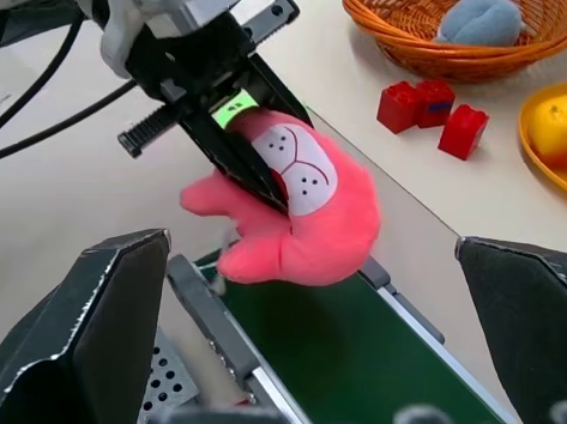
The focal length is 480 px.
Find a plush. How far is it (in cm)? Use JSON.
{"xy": [314, 244], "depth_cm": 22.1}
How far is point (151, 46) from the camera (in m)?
0.22
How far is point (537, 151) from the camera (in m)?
0.43
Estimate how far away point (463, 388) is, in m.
0.25
